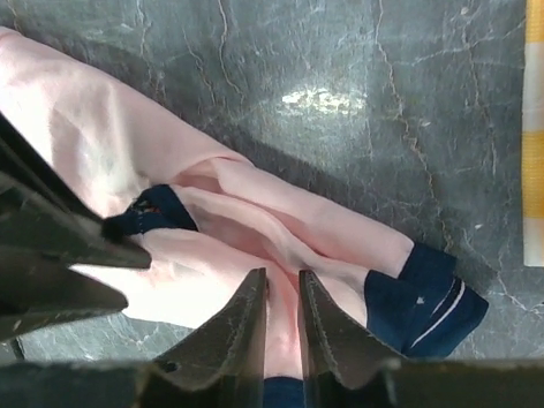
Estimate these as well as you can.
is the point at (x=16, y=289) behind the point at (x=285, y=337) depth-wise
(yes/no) No.
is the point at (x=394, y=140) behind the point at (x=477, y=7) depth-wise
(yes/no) Yes.
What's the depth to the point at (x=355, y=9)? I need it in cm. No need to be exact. Roughly 13 cm.
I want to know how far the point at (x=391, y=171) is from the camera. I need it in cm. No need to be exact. Roughly 15 cm.
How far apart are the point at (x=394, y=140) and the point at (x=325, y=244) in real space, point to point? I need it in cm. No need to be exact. Roughly 4 cm.
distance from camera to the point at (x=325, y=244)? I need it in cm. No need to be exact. Roughly 15 cm.
